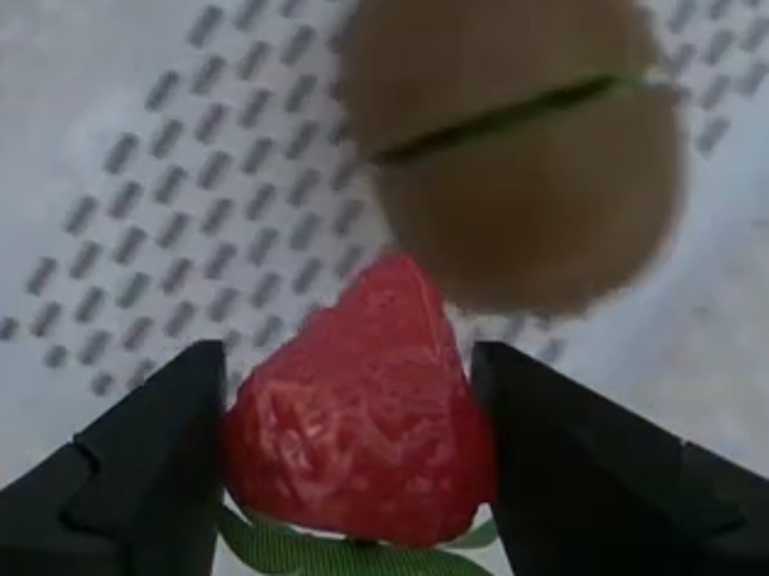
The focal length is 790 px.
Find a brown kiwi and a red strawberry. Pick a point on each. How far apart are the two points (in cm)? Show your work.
Brown kiwi: at (501, 18), depth ≈ 12.0 cm
Red strawberry: at (360, 457), depth ≈ 8.8 cm
Offset across the image ≈ 6.3 cm
Depth offset = 12.0 − 8.8 = 3.2 cm
Straight-line distance = √(offset across the image² + depth offset²) = √(6.3² + 3.2²) = 7.1 cm
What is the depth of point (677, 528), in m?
0.059
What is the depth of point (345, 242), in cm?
15.9
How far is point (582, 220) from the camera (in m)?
0.120
